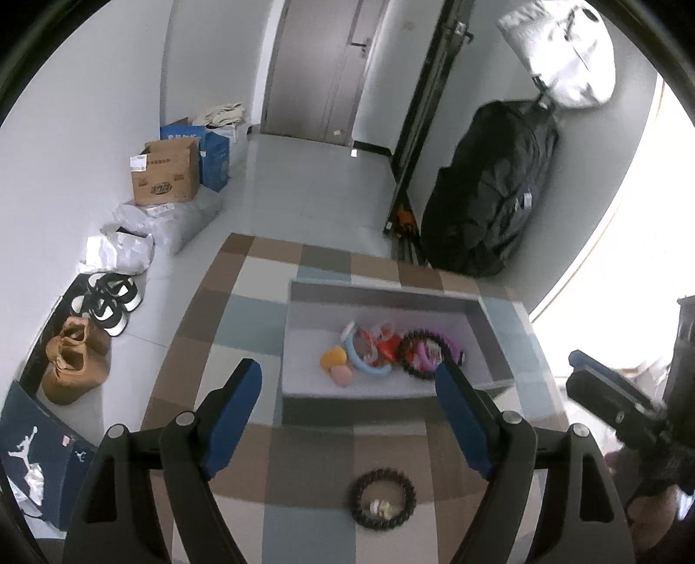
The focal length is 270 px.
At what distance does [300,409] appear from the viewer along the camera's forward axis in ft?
0.516

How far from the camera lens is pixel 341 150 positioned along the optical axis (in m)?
2.082

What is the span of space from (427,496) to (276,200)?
4.334ft

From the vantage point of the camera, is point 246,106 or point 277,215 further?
point 246,106

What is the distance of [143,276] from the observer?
737 mm

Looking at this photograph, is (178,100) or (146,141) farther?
(178,100)

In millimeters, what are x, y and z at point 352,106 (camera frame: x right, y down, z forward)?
(53, -1648, 1912)

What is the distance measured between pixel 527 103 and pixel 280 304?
626mm

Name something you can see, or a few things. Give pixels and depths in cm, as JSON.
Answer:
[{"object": "grey box", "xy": [300, 347], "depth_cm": 23.3}, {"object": "checked tabletop", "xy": [252, 313], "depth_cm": 25.0}, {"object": "pale charm", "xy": [384, 510], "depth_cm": 14.5}]

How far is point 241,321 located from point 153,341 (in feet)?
1.919

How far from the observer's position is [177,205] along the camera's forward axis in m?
0.834

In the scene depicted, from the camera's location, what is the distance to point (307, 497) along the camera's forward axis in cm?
14.8

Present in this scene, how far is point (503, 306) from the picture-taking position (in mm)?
349

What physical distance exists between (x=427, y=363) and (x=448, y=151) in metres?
1.038

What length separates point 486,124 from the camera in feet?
1.404

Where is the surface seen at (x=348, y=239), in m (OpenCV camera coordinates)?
(0.006, -0.244, 1.138)

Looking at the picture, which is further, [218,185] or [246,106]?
[246,106]

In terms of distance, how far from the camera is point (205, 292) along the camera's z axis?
0.822ft
